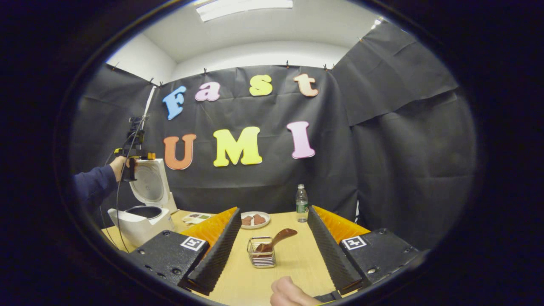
<question>How far are the surface at (x=225, y=91) and the surface at (x=321, y=184) from each other in metres? Leave out the unit.</question>
<answer>0.840</answer>
<question>Compute the depth of the surface at (x=225, y=197) in camera coordinates. [metres] Leave out the unit.</question>
<answer>0.647</answer>
<question>What distance separates the surface at (x=321, y=184) from the camera in metres? Leave out the unit.</question>
<answer>0.742</answer>
<question>What's the range from the camera to the surface at (x=318, y=219) in metres? Leave out the unit.</question>
<answer>0.116</answer>
<question>What depth would a depth sensor at the camera report for the surface at (x=341, y=103) in metres? Leave out the unit.</question>
<answer>0.816</answer>
